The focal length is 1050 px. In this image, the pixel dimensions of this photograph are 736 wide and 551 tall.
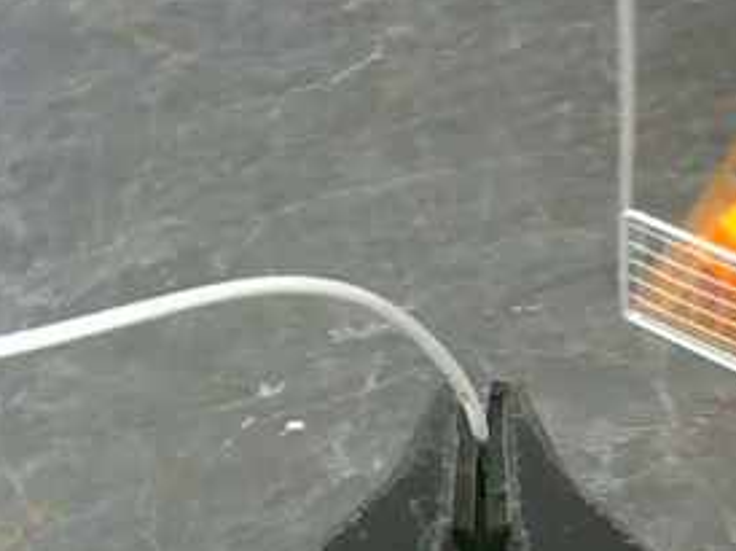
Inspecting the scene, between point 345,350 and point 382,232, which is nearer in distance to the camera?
point 345,350

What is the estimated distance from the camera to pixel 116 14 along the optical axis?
2.279 feet

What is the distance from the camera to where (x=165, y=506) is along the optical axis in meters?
0.482

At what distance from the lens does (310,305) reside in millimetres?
529

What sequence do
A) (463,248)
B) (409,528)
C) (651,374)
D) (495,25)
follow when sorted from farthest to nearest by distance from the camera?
(495,25) → (463,248) → (651,374) → (409,528)

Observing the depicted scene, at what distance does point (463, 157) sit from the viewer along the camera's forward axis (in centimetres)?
56.2

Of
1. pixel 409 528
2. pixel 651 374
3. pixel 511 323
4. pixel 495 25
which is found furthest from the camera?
pixel 495 25

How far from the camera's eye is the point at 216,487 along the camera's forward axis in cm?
48.1

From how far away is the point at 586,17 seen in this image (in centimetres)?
60.4

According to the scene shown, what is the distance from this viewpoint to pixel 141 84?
650 millimetres

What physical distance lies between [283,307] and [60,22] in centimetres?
29.1

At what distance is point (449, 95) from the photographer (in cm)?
59.1

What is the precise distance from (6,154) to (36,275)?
99mm

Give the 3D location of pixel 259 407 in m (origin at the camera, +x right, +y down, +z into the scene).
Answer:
(-0.049, 0.062, 0.501)

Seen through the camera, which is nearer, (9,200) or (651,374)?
(651,374)

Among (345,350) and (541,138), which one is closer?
(345,350)

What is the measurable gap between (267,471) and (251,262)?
12.0cm

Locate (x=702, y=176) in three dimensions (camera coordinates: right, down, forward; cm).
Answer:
(17.1, -5.1, 52.0)

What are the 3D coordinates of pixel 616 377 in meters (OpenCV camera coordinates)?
(0.113, 0.046, 0.466)

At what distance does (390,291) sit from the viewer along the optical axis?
20.56 inches

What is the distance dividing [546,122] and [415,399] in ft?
0.581

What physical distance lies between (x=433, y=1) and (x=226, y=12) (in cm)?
13.2

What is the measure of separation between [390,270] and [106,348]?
0.482 feet
